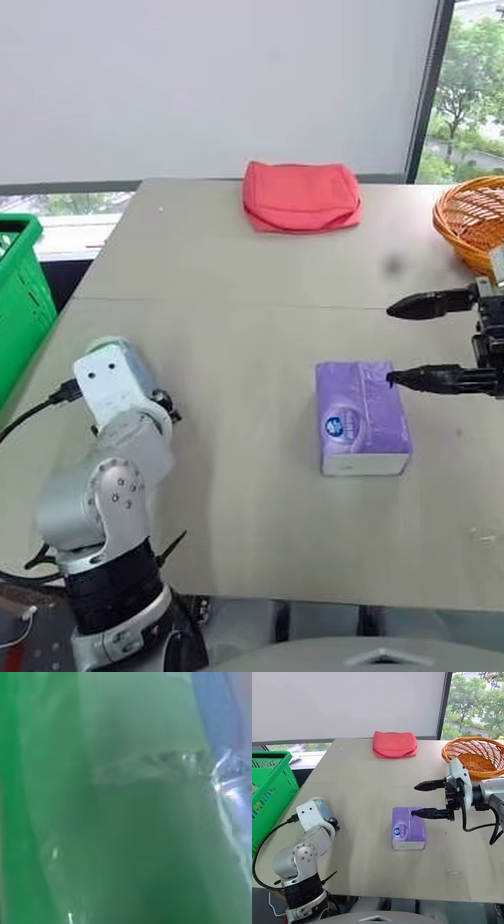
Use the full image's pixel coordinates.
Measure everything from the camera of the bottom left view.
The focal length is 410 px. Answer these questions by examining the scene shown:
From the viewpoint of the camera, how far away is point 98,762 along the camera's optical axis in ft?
0.212

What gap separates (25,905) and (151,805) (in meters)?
0.024

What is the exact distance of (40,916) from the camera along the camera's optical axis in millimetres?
58

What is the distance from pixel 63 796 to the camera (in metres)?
0.062

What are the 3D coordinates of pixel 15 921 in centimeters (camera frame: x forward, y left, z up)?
(5.9, 1.6, -1.8)

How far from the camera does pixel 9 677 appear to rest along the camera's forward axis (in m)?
0.068

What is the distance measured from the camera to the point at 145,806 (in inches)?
2.46

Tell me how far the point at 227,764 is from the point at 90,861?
0.026 metres

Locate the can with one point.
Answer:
(141,899)

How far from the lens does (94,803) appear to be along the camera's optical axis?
0.062 m

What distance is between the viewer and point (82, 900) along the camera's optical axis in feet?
0.192

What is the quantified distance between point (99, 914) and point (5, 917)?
0.048 ft

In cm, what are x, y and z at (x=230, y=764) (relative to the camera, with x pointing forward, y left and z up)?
(6.6, -1.6, 0.5)

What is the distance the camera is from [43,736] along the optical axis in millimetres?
65
